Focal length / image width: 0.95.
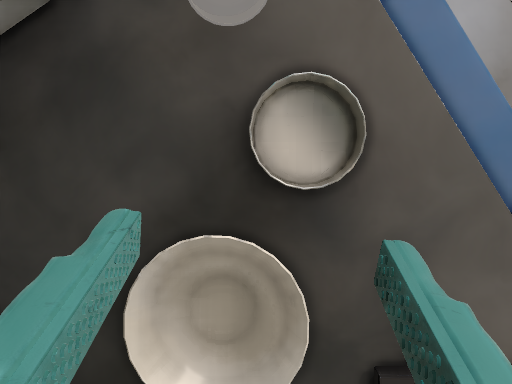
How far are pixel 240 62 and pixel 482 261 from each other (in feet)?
0.63

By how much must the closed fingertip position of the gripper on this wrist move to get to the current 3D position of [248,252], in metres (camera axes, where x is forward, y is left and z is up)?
(0.115, 0.006, -0.016)

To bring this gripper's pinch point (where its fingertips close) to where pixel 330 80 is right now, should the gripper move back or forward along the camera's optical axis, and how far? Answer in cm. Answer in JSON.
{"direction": "forward", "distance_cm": 10.2}

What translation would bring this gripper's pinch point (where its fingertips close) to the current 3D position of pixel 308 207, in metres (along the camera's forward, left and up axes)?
(0.133, -0.031, 0.009)

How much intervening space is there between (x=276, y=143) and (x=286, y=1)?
0.277 ft

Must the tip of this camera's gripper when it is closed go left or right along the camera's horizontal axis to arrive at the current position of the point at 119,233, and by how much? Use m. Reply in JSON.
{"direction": "left", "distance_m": 0.042}

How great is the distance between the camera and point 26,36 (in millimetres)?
299

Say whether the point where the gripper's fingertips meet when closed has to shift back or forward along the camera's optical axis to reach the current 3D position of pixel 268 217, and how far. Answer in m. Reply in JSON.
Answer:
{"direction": "forward", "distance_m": 0.135}

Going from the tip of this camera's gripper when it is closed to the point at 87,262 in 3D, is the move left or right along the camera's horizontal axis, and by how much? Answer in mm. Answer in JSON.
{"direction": "left", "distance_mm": 44}

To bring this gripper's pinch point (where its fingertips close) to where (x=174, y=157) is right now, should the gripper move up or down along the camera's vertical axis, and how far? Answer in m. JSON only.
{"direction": "up", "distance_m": 0.040}

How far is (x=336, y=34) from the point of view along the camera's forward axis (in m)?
0.29

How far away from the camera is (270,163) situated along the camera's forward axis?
298mm

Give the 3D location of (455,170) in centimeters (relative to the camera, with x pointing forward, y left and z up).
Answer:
(29.5, -12.0, 1.3)

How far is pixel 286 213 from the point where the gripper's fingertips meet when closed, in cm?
13.5

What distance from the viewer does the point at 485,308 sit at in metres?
0.30

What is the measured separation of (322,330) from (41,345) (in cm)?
23.4

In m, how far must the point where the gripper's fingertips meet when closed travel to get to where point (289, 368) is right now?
0.14

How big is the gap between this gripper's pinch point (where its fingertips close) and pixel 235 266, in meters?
0.13

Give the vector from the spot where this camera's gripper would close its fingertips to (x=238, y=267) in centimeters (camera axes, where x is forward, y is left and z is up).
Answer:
(12.9, 1.2, -2.7)

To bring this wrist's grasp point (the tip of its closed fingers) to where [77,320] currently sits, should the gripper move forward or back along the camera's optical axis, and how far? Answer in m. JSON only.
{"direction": "back", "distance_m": 0.058}
